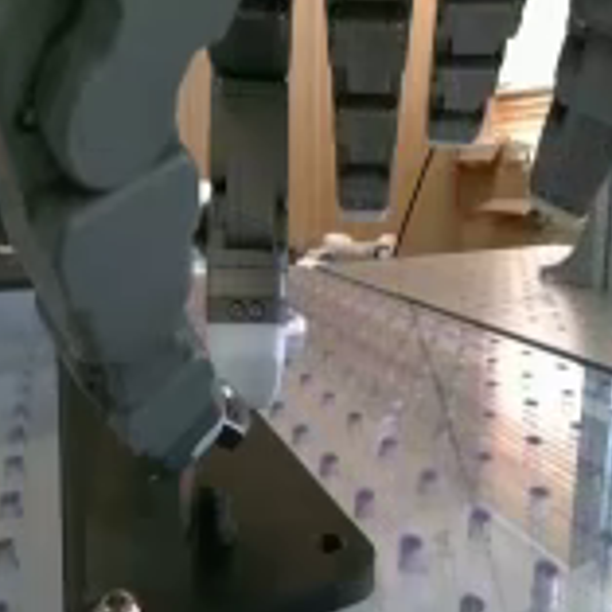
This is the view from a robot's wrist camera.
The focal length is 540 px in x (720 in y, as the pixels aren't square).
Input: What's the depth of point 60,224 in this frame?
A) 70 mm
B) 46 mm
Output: A
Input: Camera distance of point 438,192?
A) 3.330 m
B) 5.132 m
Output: A
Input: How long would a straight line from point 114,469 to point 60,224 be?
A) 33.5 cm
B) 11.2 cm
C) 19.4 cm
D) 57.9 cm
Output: B
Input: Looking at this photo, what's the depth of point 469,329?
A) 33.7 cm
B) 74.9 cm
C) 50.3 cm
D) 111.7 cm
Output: A
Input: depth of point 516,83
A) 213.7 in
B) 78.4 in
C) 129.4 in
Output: C
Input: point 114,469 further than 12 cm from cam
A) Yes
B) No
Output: A
